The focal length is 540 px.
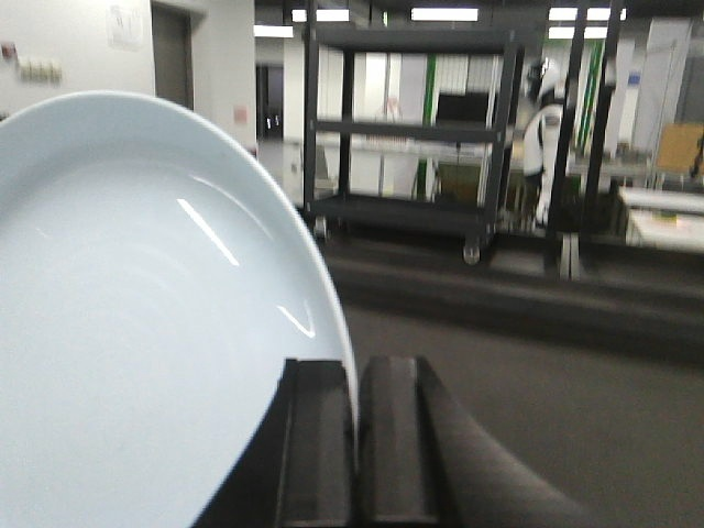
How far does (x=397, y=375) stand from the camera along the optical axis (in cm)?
10.3

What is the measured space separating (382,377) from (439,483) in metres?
0.03

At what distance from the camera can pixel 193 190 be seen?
15.7 cm

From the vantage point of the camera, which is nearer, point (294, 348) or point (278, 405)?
point (278, 405)

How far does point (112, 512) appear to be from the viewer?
0.495ft

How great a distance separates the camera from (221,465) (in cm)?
14.7

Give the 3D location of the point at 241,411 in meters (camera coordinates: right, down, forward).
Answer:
(-0.030, 0.045, 0.148)

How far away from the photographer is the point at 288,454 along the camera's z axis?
0.08 meters

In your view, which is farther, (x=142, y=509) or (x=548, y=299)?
(x=548, y=299)

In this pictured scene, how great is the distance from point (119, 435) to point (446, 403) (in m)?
0.10

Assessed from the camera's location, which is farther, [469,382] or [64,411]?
[469,382]

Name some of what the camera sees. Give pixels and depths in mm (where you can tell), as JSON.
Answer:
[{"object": "black wheeled rack", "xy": [407, 132]}, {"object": "plate", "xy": [133, 309], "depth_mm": 157}]

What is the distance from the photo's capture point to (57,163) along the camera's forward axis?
166 millimetres

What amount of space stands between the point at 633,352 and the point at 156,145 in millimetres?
996

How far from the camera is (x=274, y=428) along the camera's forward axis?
0.09 meters

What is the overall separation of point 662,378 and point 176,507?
0.91 meters

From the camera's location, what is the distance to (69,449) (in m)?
0.16

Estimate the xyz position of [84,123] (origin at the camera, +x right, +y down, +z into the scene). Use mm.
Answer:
(-79, -36, 162)
